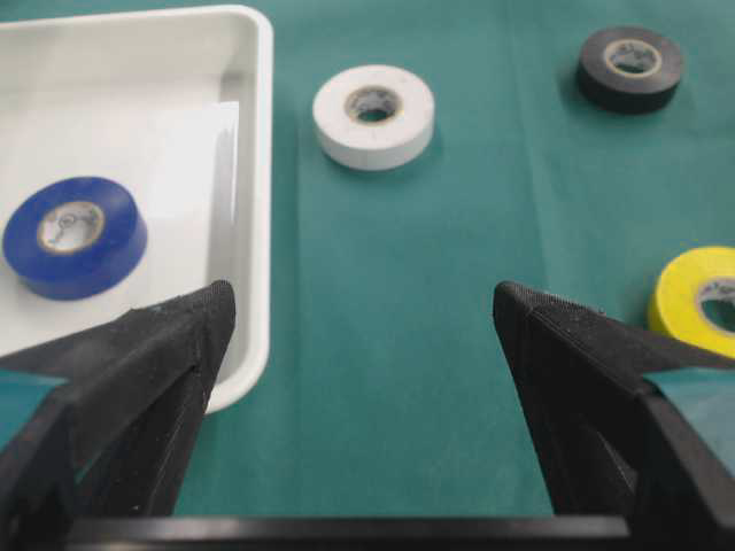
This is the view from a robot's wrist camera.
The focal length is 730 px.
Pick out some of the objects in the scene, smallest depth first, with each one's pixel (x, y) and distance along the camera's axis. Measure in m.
1. yellow tape roll: [696, 277]; 0.375 m
2. blue tape roll: [77, 237]; 0.416 m
3. white tape roll: [366, 117]; 0.475 m
4. black tape roll: [625, 69]; 0.478 m
5. white plastic tray: [172, 107]; 0.488 m

